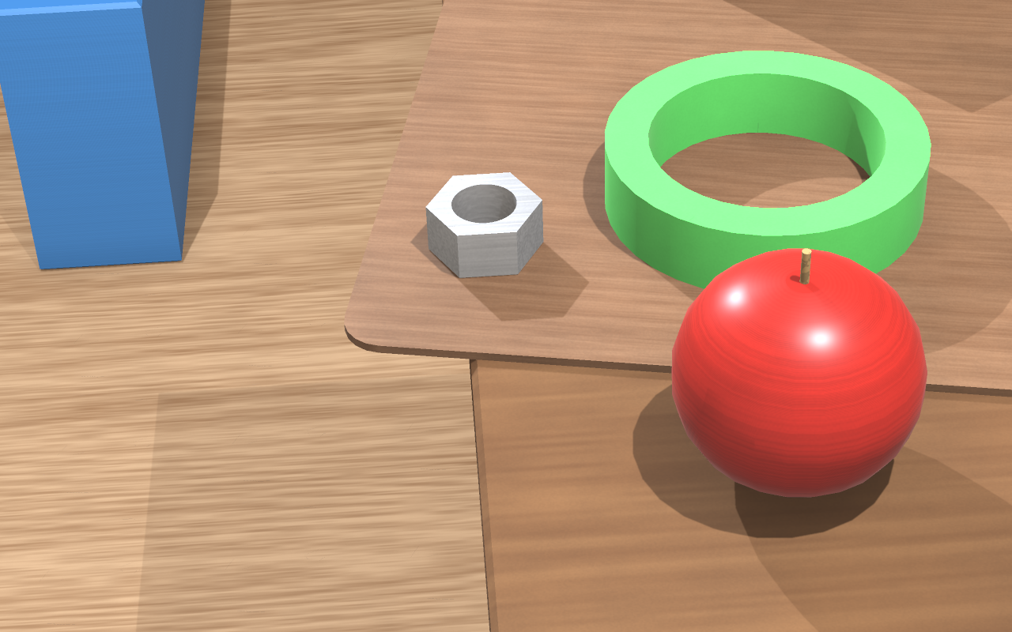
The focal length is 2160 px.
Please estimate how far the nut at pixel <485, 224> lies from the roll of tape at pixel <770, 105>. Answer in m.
Roughly 0.119m in a straight line.
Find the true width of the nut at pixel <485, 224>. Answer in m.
Something like 0.037m.
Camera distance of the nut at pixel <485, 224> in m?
It's about 0.674m away.
